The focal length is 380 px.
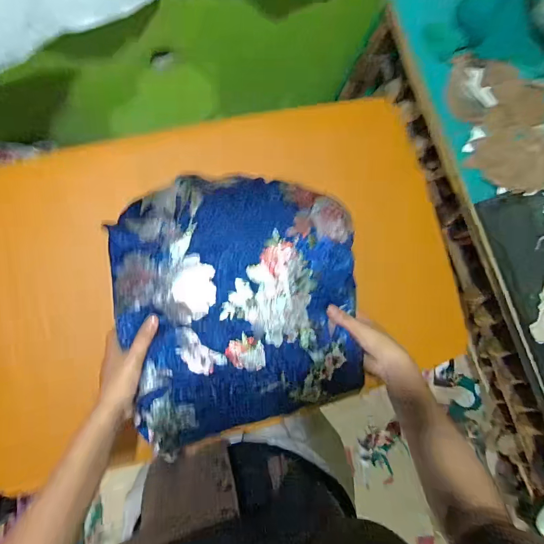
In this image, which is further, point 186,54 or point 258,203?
point 186,54

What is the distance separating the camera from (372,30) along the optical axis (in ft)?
2.989

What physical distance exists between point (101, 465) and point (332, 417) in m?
1.005

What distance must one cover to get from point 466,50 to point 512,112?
0.526 feet

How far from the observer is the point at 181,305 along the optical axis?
451 millimetres

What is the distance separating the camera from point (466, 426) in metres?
1.233

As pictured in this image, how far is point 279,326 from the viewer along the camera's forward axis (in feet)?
1.519

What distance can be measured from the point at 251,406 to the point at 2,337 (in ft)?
1.219

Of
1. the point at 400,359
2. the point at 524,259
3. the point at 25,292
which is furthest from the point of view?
the point at 524,259

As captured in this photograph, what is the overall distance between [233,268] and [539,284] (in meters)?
0.647

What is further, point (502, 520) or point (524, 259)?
point (524, 259)

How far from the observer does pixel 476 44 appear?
0.788m

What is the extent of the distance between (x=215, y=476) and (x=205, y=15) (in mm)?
917

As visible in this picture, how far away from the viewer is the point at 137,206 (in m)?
0.508

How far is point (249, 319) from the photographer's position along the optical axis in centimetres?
45.6

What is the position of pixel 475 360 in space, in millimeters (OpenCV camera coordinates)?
(618, 269, 1153)

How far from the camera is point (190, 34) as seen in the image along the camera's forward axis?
2.868 feet

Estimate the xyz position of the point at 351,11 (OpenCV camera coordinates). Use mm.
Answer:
(182, -600, 871)

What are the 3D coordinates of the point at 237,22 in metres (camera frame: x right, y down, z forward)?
(-0.079, -0.568, 0.863)

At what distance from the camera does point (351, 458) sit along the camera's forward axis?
4.152 feet

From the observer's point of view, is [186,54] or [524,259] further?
[186,54]

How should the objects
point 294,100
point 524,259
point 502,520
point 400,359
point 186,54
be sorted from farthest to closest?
1. point 294,100
2. point 186,54
3. point 524,259
4. point 400,359
5. point 502,520
